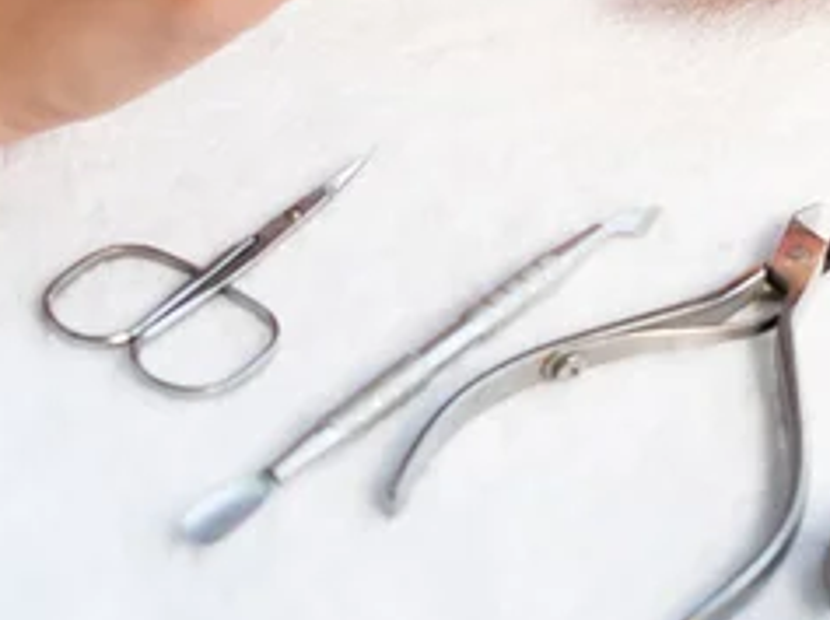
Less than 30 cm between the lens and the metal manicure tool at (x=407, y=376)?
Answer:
Nope
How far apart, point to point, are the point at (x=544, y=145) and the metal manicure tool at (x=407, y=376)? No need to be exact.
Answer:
~8 cm
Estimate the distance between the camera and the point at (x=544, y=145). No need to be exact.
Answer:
~72 cm
